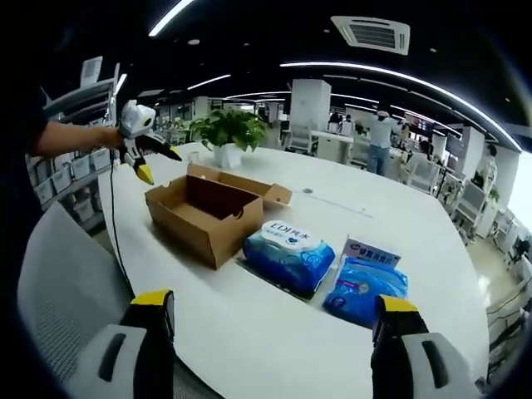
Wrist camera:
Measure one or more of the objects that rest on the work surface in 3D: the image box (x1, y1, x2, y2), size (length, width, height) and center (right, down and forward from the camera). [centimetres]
blue plastic package: [244, 220, 335, 298]; [14.3, 7.7, 7.0]; [3.7, 9.8, 28.6] cm

